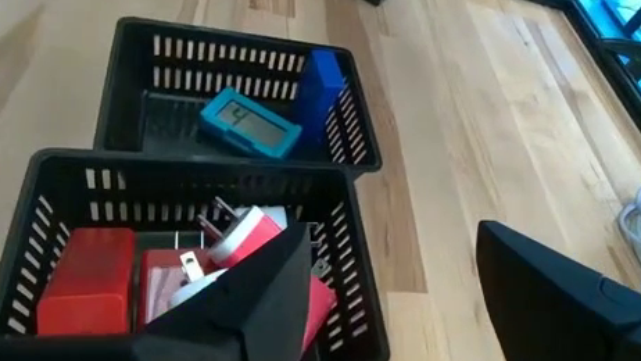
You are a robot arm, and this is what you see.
What's the distance to pixel (516, 306) from the camera position, in cm? Reply in plain English.
=> 8.3cm, roughly.
How much farther from the camera is pixel (390, 38) than pixel (339, 253), in cm? Reply in plain English.
=> Pixel (390, 38) is farther by 20.2cm.
What's the depth to pixel (436, 54), in cm? Reply in plain English.
=> Close to 45.3cm.
What's the distance from my viewpoint to pixel (337, 40), in cm? Reply in plain English.
=> It's roughly 41.9cm from the lens.
If I'm looking through this camera, how far away is pixel (25, 288), in cm? Reply in plain English.
=> The depth is 19.3cm.
